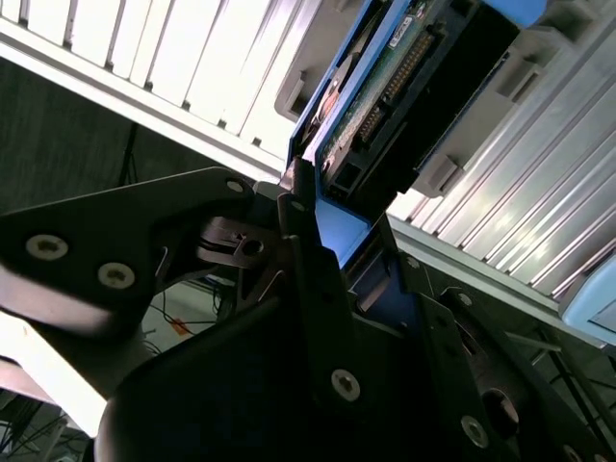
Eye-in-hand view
Compute the depth of the disk at (385, 106) in camera coordinates.
[A] 97.3 centimetres
[B] 11.9 centimetres
[C] 24.0 centimetres
[D] 48.3 centimetres
B
Along the viewing direction, how far away is the surface at (268, 222)?
[A] 23.3 centimetres
[B] 48.5 centimetres
[C] 11.2 centimetres
[D] 5.4 centimetres
C
Is the surface at (40, 284) in excess of 3 centimetres from the lens?
[A] Yes
[B] No
A
